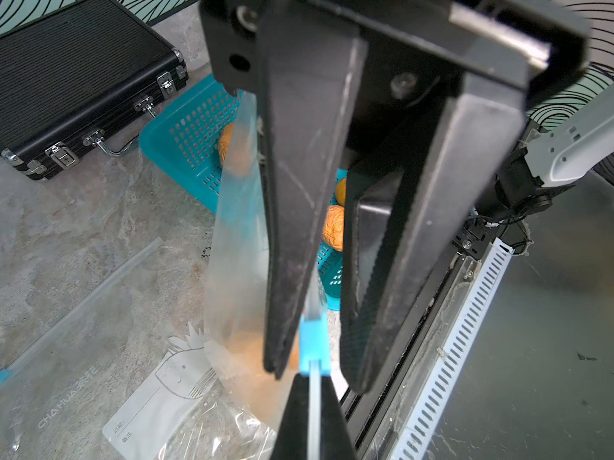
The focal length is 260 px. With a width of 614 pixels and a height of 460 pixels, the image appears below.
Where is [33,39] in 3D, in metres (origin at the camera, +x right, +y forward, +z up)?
(-0.443, 0.429, 0.290)

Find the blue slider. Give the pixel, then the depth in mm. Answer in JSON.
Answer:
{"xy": [311, 350], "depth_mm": 74}

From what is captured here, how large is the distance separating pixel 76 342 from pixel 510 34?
496 mm

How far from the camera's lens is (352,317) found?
0.090 m

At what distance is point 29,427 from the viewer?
1.024ft

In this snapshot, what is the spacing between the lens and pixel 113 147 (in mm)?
452

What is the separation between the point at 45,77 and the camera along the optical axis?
409 mm

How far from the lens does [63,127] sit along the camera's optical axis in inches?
15.18

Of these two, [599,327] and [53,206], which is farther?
[599,327]

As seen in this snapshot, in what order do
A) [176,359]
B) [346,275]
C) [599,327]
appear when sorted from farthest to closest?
[599,327] → [176,359] → [346,275]

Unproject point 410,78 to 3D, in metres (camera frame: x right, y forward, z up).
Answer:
(0.025, 0.063, 0.034)

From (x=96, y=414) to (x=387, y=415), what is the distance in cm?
38.7

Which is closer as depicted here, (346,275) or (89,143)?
(346,275)

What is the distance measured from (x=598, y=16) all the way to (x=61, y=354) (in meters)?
0.996

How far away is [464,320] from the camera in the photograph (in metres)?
0.427

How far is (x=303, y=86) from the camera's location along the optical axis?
55 millimetres

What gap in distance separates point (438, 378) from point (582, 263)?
383mm

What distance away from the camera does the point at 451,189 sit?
0.202 ft
